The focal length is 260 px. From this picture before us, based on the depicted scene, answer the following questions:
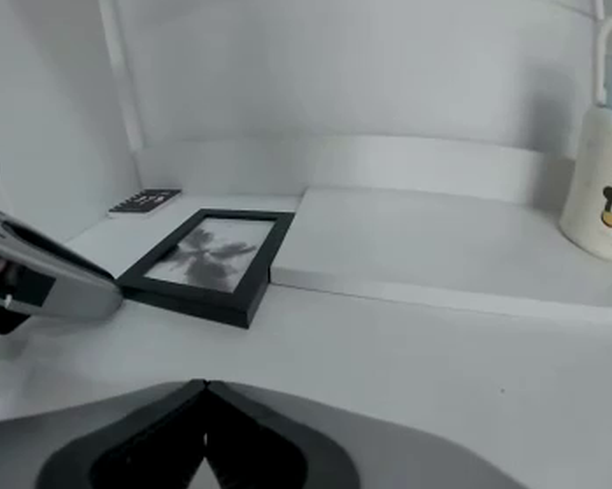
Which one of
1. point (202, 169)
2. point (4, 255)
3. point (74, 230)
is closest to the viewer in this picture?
point (4, 255)

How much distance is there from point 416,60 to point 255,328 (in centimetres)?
35.3

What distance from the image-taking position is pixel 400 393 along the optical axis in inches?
4.97

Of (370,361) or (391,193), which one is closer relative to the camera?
(370,361)

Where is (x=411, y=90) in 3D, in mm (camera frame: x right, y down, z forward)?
(140, -187, 318)

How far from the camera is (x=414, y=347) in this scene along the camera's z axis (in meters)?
0.15

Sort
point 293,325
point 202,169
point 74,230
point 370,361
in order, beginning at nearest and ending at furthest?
point 370,361, point 293,325, point 74,230, point 202,169

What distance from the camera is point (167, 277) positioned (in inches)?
6.90

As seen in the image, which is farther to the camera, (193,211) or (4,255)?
(193,211)

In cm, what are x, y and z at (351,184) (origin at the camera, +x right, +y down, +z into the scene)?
(6.0, -7.6, 35.3)

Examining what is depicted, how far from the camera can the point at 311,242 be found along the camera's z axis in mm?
223

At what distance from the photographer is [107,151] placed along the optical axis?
1.016ft

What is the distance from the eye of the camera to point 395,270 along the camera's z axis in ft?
0.63

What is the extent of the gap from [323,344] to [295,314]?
29mm

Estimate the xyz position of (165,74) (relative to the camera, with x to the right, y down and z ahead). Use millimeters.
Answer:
(-197, -272, 332)

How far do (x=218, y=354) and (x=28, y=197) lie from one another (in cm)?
29.6

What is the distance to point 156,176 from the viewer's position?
38.3cm

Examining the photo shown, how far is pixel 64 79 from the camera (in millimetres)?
215

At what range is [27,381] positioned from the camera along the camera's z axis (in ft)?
0.29

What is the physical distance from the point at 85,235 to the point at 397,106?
0.44 metres

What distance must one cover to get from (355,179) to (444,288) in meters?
0.21

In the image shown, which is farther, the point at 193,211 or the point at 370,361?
the point at 193,211

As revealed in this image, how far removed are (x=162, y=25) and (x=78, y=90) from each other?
0.540 feet
